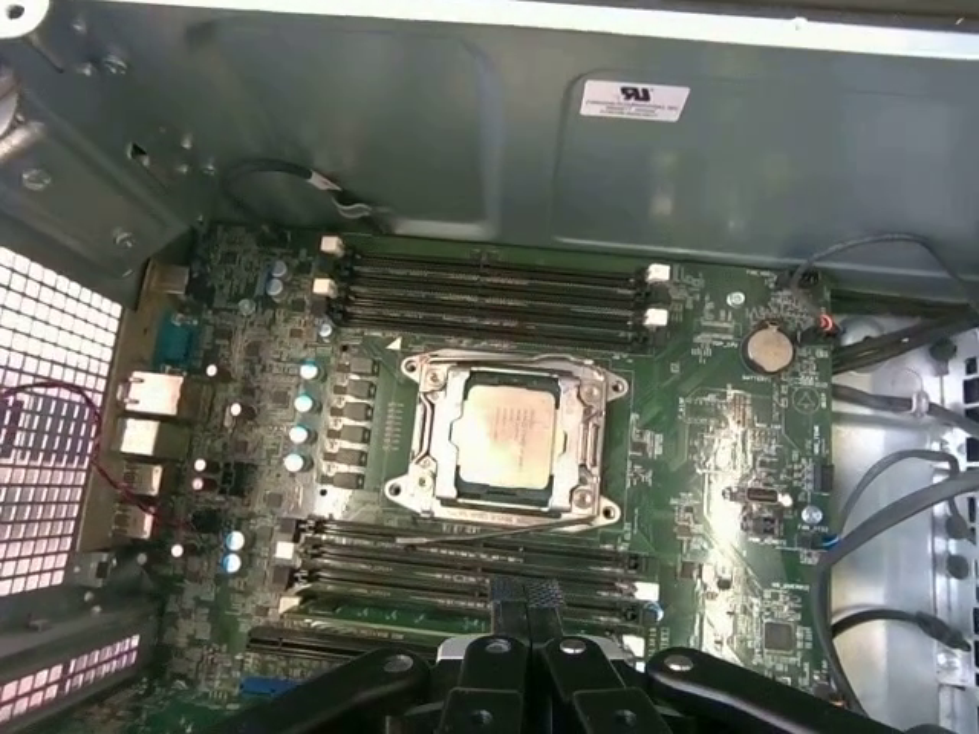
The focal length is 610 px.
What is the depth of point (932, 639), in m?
0.263
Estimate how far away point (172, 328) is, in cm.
28.1
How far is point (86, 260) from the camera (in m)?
0.224
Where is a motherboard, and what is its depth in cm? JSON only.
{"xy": [389, 424], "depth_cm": 27.7}
